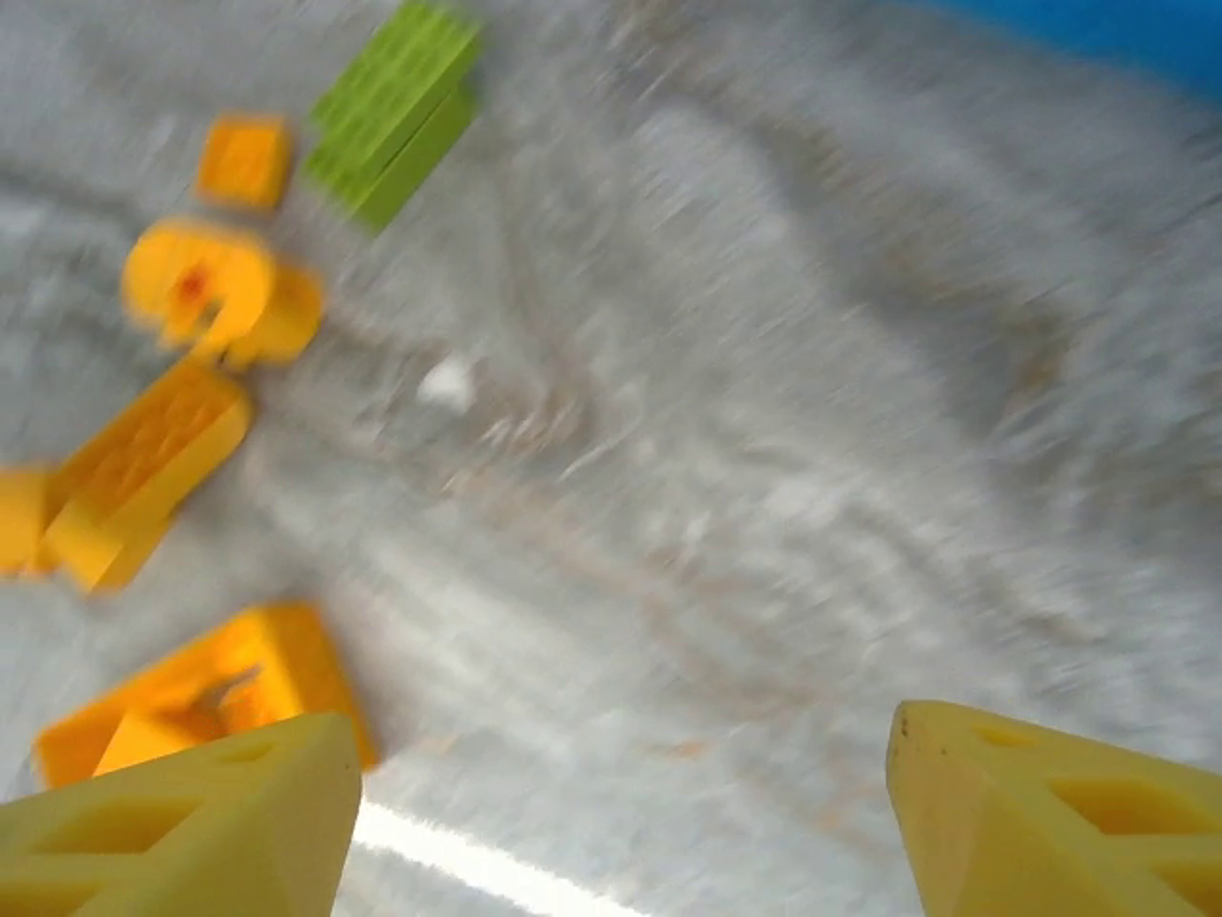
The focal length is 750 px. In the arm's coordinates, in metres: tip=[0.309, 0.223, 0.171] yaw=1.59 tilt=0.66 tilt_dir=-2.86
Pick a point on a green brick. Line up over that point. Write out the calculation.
Green brick: pixel (396, 106)
Spot straight below the gripper: (717, 657)
Gap right in the image ≈ -0.099 m
Gap up in the image ≈ 0.190 m
Image right, in the arm's axes = (cos(yaw), sin(yaw)) = (cos(1.59), sin(1.59)) = (-0.019, 1.000)
Image up, in the arm's axes = (-sin(yaw), cos(yaw)) = (-1.000, -0.019)
Move = gap right × image right + gap up × image up = -0.099 × (-0.019, 1.000) + 0.190 × (-1.000, -0.019) = (-0.188, -0.103) m
New position = tip + move = (0.309, 0.223) + (-0.188, -0.103) = (0.121, 0.120) m
Length of the move = √((-0.188)² + (-0.103)²) = 0.214 m
Lined up before moving (within 0.02 m)? 0.214 ≥ 0.02, so no
